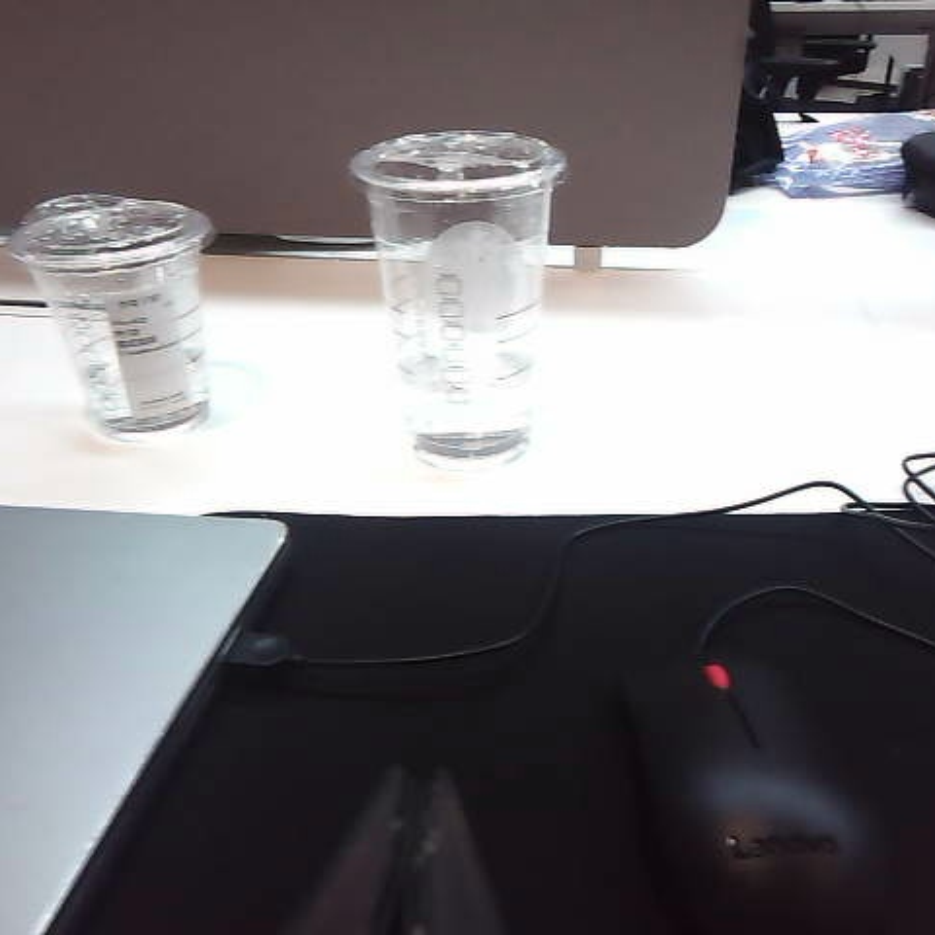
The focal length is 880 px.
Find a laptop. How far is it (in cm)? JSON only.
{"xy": [51, 641], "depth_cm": 30.6}
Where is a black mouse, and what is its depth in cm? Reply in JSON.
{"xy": [764, 836], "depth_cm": 22.7}
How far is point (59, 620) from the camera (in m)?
0.316
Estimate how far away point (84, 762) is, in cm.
26.1
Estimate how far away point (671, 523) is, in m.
0.401
